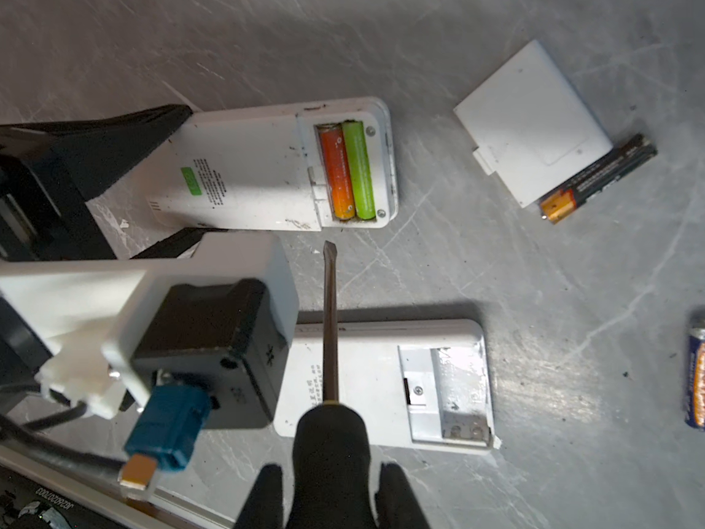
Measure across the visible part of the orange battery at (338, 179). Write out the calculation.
Real size ≈ 4.1 cm
Edges: (328, 125), (347, 219)
Size in the image = √((347 - 328)² + (219 - 125)²) = 96 px
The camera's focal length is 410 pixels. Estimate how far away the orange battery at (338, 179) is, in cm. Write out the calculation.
Depth = focal length × real size / size in the image = 410 × 4.1 / 96 = 17.5 cm
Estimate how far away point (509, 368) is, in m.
0.20
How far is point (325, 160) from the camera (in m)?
0.18
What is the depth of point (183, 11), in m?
0.22
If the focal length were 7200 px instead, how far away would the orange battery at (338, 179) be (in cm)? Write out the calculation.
Depth = focal length × real size / size in the image = 7200 × 4.1 / 96 = 307.5 cm
